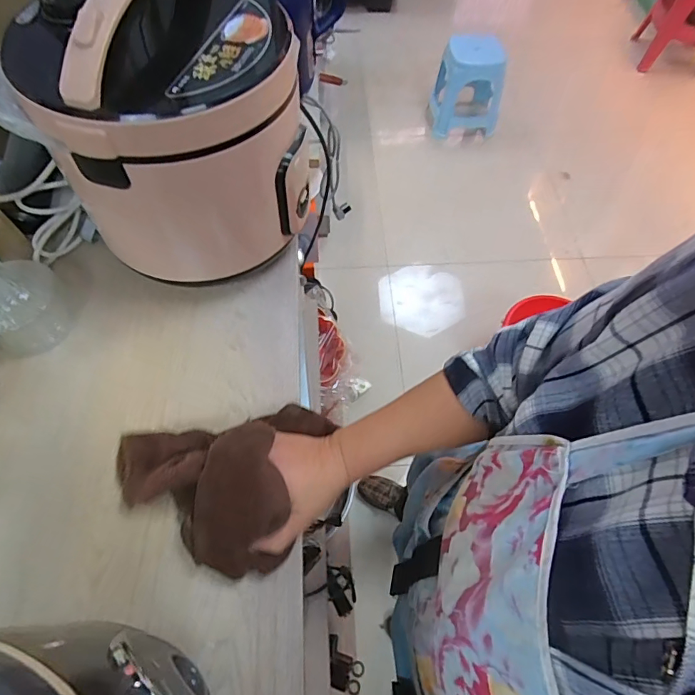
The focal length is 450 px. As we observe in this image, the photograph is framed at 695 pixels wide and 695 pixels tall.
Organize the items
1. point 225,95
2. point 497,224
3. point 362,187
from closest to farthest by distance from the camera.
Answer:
point 225,95
point 362,187
point 497,224

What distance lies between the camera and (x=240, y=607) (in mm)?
439

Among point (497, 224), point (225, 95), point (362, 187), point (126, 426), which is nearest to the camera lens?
point (225, 95)

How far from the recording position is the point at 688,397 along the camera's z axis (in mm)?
203

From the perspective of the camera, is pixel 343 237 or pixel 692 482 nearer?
pixel 692 482

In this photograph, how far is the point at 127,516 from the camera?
47.6cm

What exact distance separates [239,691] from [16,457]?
346mm

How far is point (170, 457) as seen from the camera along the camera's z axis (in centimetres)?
46.6

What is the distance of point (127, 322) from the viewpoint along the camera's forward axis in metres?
0.58

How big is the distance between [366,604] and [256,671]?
0.90 metres

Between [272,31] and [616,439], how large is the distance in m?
0.48

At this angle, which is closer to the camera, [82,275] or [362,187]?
[82,275]

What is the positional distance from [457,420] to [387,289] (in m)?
1.38

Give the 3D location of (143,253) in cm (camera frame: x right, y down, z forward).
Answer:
(-23.9, -11.0, 53.1)

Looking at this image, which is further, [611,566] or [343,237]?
[343,237]

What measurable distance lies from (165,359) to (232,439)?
17.4 cm

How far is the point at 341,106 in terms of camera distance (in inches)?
78.82

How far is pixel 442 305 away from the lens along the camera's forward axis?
1733mm

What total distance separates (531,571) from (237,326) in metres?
0.45

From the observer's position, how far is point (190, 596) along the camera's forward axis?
438 mm

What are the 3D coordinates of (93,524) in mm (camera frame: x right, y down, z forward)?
(-265, 185, 475)

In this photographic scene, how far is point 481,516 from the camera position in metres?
0.29

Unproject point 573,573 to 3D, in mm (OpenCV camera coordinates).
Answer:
(106, 106, 213)
